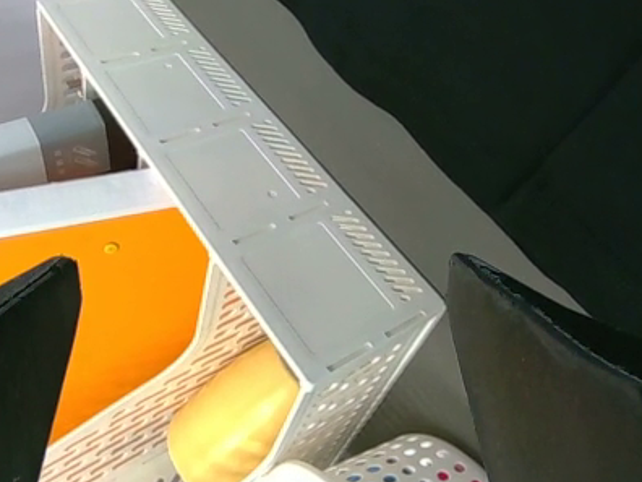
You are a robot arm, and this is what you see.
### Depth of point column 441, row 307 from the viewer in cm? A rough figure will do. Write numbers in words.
thirty-three centimetres

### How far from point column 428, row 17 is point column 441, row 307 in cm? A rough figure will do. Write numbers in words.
fourteen centimetres

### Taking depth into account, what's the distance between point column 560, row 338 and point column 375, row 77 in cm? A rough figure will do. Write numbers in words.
twenty-two centimetres

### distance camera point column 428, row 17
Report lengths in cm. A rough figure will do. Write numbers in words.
twenty-seven centimetres

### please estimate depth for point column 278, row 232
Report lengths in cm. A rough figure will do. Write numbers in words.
thirty-four centimetres

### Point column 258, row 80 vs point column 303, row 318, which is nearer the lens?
point column 303, row 318

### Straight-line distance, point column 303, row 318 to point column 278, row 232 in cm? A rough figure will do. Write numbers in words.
five centimetres

